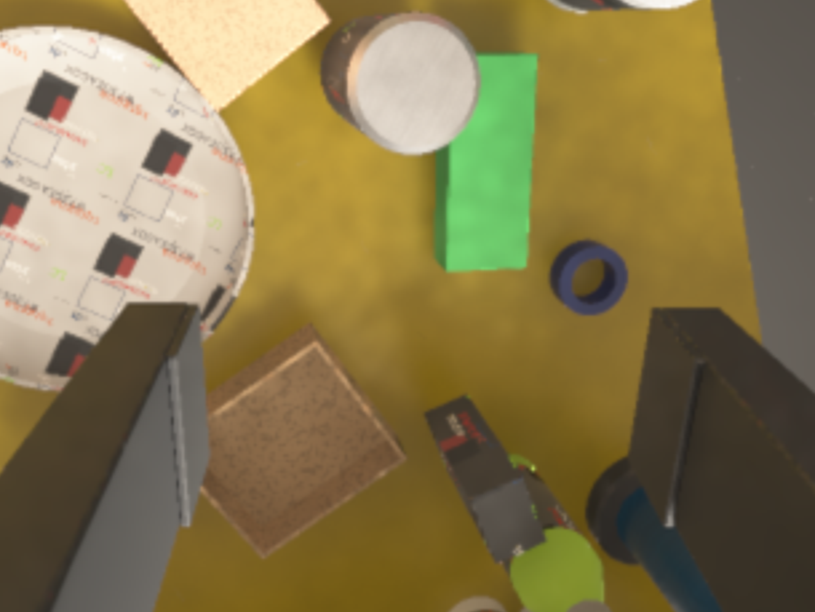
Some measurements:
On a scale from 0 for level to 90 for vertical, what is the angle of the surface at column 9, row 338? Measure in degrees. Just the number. 20
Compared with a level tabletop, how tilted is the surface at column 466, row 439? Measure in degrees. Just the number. 90
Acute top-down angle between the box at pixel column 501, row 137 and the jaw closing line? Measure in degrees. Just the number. 89
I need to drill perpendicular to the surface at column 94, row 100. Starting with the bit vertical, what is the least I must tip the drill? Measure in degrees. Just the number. 1
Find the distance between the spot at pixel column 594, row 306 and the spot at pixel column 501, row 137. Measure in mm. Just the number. 140
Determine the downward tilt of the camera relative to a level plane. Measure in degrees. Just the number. 68
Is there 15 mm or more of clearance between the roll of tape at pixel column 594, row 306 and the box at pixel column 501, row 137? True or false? true
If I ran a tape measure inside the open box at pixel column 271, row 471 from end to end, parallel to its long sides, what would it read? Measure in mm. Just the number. 113
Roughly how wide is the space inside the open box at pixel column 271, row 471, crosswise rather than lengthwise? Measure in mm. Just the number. 101
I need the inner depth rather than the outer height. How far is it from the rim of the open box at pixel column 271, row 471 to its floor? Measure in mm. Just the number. 33
